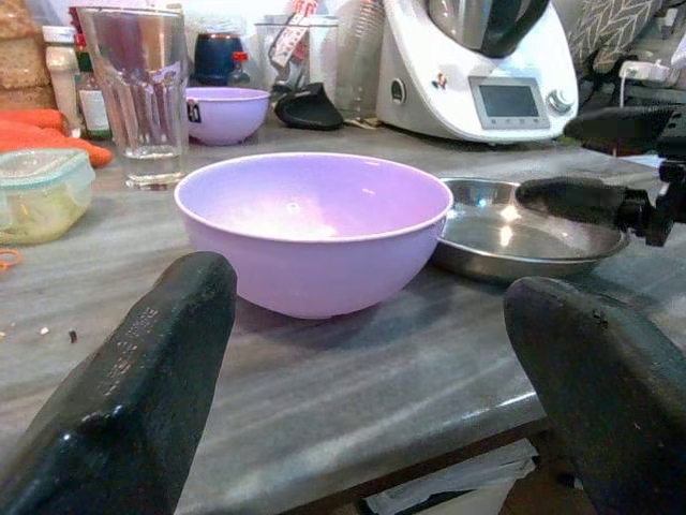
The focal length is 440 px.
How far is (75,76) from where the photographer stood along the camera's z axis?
1.797 feet

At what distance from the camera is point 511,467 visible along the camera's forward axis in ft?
2.344

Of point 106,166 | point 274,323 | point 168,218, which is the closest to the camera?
point 274,323

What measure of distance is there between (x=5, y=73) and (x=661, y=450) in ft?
2.317

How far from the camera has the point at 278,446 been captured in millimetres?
158

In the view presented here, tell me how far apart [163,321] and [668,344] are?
0.078m

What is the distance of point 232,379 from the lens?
0.613 ft

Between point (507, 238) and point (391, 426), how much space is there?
20.4 centimetres

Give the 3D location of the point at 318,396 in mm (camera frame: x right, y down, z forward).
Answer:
(-11, 58, 181)

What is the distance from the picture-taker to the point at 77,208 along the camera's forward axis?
1.033 feet

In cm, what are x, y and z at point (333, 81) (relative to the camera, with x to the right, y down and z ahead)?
(-2.1, -30.5, 74.7)

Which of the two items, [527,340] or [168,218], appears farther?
[168,218]

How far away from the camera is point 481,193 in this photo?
13.90 inches

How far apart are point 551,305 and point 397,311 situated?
15.7 centimetres

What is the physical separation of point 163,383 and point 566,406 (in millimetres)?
71

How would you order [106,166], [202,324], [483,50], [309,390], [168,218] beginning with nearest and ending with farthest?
[202,324] → [309,390] → [168,218] → [106,166] → [483,50]

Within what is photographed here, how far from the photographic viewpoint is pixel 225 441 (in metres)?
0.158

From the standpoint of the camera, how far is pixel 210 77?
25.99 inches

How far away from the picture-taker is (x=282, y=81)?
0.711 metres

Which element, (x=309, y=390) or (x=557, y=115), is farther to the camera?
(x=557, y=115)

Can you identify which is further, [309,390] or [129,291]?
[129,291]

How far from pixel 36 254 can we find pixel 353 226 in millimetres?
209

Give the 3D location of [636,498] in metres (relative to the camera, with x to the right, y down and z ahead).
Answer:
(0.043, 0.036, 0.064)
